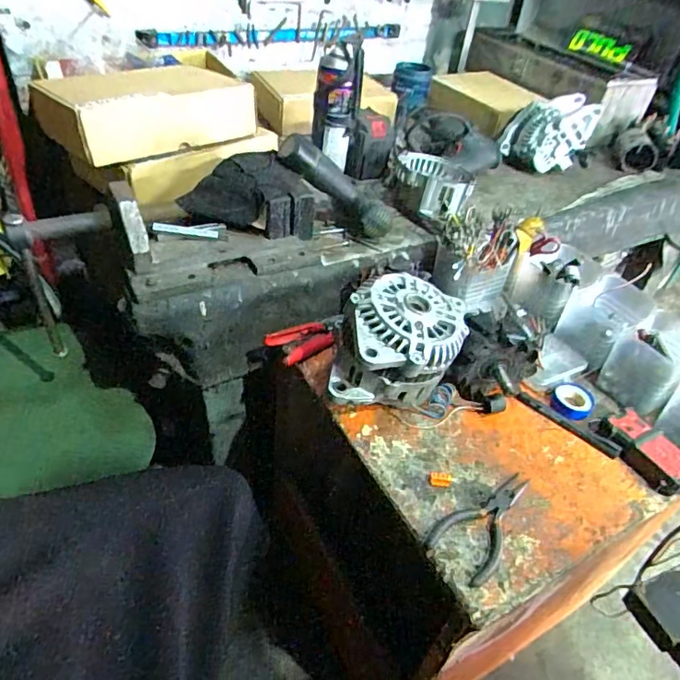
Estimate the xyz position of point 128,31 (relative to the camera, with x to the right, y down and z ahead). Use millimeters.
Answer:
(-433, -632, 1067)

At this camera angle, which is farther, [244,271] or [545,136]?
[545,136]

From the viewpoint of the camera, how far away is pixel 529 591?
0.499 meters

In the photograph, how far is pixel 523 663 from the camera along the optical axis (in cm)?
92.6

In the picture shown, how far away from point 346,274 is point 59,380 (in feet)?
1.678

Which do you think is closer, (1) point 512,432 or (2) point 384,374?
(2) point 384,374

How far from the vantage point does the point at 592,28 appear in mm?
1395

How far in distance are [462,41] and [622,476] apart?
135.0cm

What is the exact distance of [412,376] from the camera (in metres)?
0.580

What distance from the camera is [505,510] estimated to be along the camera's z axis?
557mm

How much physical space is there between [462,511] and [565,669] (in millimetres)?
620

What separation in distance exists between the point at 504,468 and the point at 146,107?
0.693 meters

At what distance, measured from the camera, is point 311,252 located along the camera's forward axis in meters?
0.758

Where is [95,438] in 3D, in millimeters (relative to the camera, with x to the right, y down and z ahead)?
(-383, 154, 816)

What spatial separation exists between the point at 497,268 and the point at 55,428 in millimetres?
723

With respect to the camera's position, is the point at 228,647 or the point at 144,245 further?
the point at 228,647

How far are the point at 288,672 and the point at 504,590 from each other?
54.1 cm

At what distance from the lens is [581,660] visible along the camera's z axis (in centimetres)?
94.9

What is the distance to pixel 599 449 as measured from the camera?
64.1 cm

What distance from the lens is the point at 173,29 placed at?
111.0 cm

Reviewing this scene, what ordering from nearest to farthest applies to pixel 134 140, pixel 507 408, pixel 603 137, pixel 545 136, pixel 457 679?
1. pixel 507 408
2. pixel 134 140
3. pixel 457 679
4. pixel 545 136
5. pixel 603 137

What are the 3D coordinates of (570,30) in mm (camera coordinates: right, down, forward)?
(679, -909, 1531)

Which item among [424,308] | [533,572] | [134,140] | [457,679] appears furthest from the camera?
[457,679]
